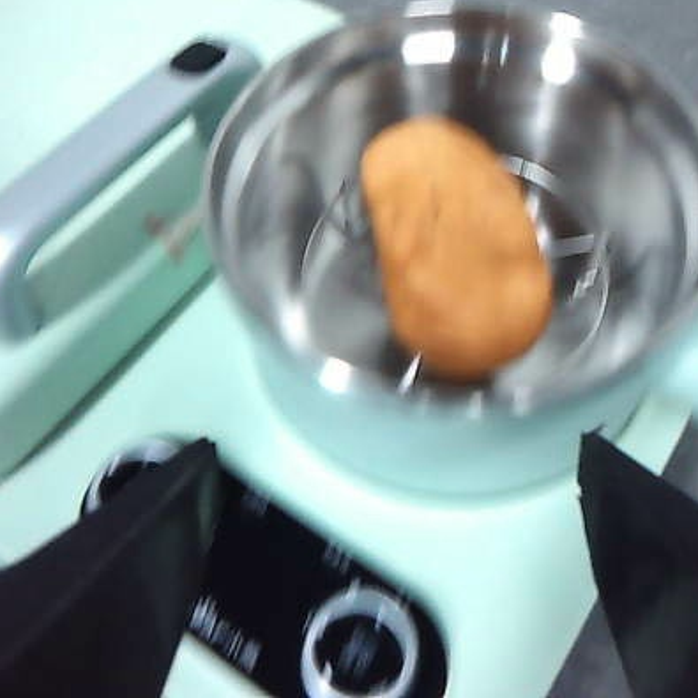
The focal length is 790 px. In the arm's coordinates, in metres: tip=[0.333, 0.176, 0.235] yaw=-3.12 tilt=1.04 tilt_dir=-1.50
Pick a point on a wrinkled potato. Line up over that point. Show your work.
Wrinkled potato: pixel (465, 274)
Spot straight below the gripper: (429, 676)
Offset right in the image ≈ 0.014 m
Offset up in the image ≈ 0.087 m
Image right, in the arm's axes = (cos(yaw), sin(yaw)) = (cos(-3.12), sin(-3.12)) = (-1.000, -0.022)
Image up, in the arm's axes = (-sin(yaw), cos(yaw)) = (0.022, -1.000)
Move = offset right × image right + offset up × image up = 0.014 × (-1.000, -0.022) + 0.087 × (0.022, -1.000) = (-0.012, -0.087) m
New position = tip + move = (0.333, 0.176) + (-0.012, -0.087) = (0.321, 0.089) m
Length of the move = √((-0.012)² + (-0.087)²) = 0.088 m
Lined up before moving (within 0.02 m)? 0.088 ≥ 0.02, so no
